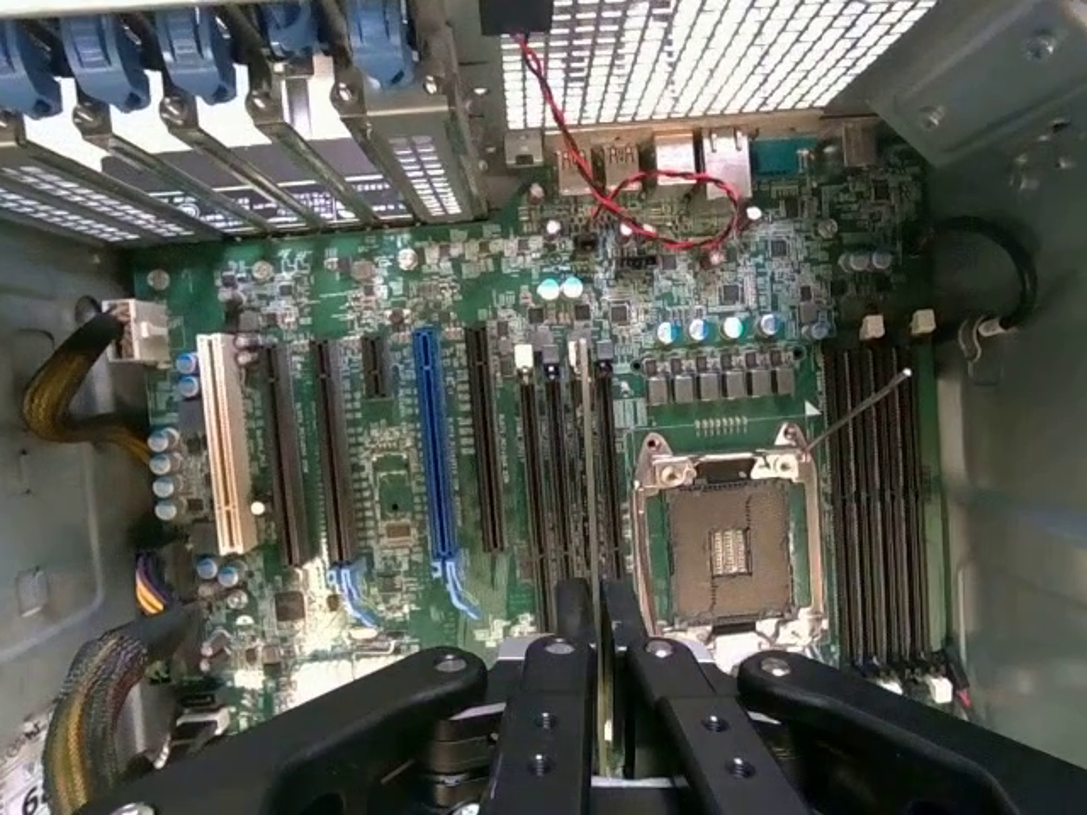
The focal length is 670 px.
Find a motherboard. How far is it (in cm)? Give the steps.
Pixel: (420, 425)
Edges: (151, 465), (933, 398)
Apparent span = √((933 − 151)² + (465 − 398)²) = 785 px
True span ≈ 31.9 cm
Distance from the camera = focal length × true span / apparent span = 670 × 31.9 / 785 = 27.2 cm
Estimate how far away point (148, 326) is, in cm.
25.0
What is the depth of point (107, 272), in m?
0.262
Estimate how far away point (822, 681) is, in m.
0.099
